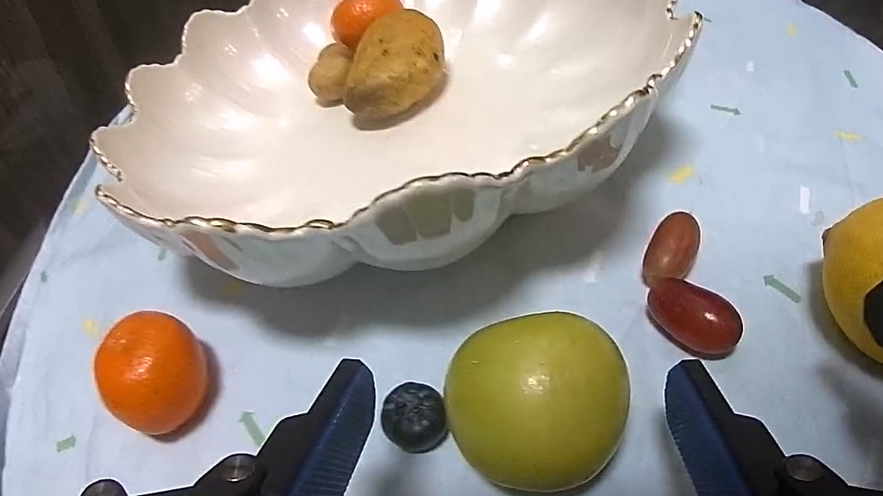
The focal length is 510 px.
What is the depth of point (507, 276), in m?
0.186
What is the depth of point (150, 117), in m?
0.208
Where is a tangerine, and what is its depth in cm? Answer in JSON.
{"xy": [150, 373], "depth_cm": 13.3}
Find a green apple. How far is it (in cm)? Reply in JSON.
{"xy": [539, 418], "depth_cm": 10.8}
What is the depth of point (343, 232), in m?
0.125
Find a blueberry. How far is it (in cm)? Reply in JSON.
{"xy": [412, 415], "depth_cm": 14.1}
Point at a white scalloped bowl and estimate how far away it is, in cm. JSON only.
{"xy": [392, 201], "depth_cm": 11.6}
